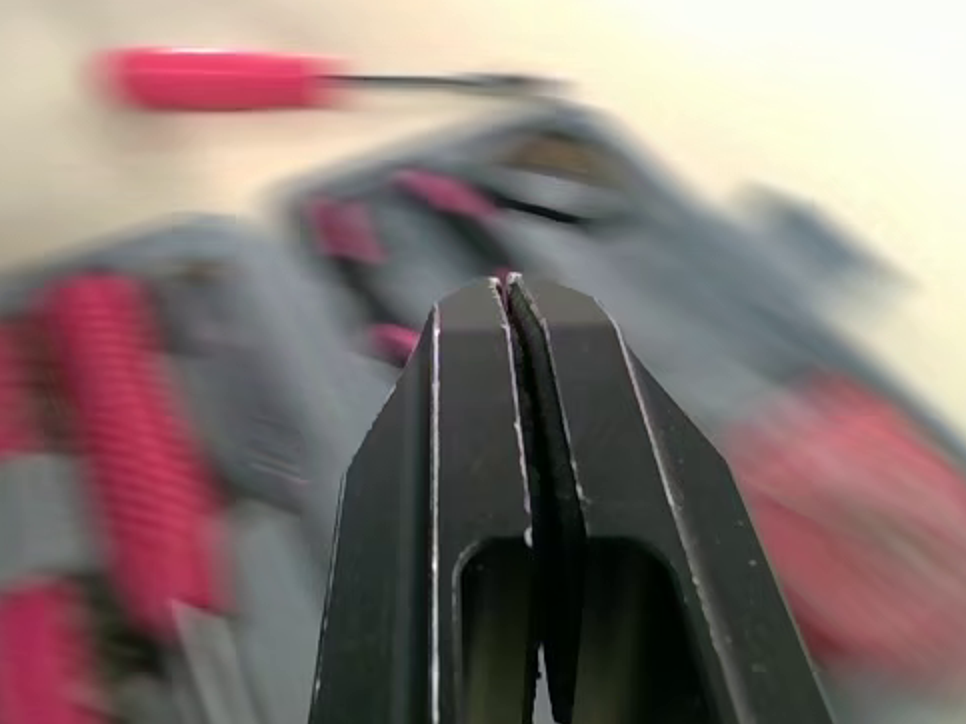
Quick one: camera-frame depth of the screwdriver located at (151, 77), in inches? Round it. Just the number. 12
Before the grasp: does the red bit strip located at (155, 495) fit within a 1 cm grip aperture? no
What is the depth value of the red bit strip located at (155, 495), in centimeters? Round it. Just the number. 17
